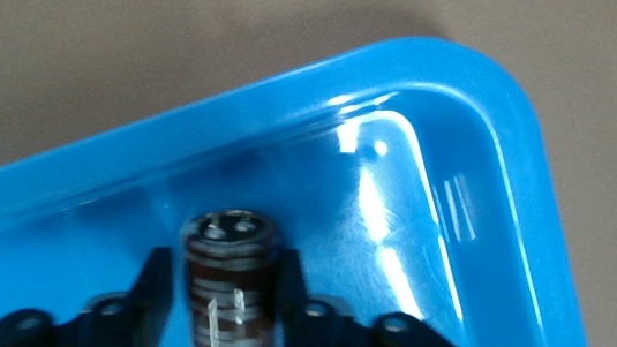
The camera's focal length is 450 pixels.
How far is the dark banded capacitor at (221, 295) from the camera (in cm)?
14.0
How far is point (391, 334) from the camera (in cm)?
10.5
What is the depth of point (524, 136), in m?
0.115
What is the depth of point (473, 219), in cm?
13.9
